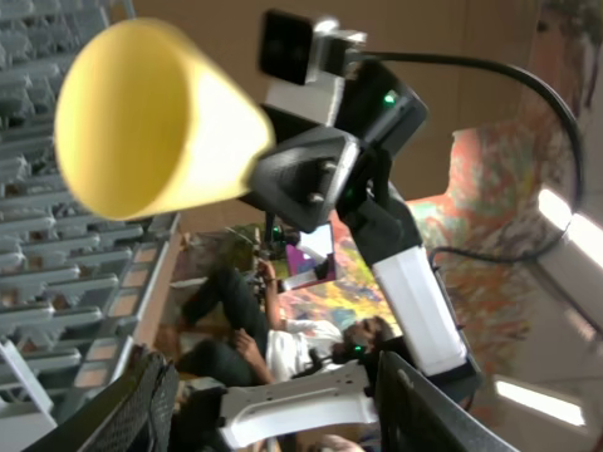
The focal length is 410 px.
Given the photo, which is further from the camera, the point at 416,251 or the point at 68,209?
the point at 68,209

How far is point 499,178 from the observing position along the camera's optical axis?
2.78 meters

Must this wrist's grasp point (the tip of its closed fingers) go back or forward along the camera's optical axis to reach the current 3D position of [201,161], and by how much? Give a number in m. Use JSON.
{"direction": "forward", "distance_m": 0.066}

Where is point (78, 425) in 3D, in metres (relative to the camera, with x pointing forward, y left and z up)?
(0.059, 0.034, -0.030)

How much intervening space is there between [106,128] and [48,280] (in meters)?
0.26

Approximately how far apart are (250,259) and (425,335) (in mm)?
2191

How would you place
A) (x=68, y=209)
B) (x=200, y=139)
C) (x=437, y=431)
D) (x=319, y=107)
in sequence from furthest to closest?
1. (x=68, y=209)
2. (x=319, y=107)
3. (x=200, y=139)
4. (x=437, y=431)

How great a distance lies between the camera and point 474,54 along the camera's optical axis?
33.35 inches

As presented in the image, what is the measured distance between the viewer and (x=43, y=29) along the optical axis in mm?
463

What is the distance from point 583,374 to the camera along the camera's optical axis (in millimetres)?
2889

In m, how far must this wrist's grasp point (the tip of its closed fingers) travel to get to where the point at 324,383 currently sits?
0.46

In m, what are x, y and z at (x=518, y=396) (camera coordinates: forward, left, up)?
(3.086, -1.593, -1.258)

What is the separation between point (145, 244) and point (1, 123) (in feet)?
0.80

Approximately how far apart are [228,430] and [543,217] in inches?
119.87

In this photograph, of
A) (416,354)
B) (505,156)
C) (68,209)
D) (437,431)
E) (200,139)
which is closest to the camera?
(437,431)

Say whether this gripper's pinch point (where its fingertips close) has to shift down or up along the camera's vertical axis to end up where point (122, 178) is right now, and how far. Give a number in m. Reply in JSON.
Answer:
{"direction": "up", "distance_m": 0.053}

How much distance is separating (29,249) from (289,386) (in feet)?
1.15

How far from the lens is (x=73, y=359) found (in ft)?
1.08

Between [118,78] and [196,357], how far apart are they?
1680 mm

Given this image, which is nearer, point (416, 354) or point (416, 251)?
point (416, 251)

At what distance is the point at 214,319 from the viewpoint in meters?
2.03

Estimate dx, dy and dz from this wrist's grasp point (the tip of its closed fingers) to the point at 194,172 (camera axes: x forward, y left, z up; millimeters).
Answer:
(66, 36, 55)

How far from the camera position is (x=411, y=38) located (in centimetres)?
81.6

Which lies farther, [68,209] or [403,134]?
[68,209]

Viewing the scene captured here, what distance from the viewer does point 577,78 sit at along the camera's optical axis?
2.45 m

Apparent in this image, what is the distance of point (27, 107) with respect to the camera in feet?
1.39

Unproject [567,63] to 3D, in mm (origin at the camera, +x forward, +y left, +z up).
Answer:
(2399, -1506, 924)
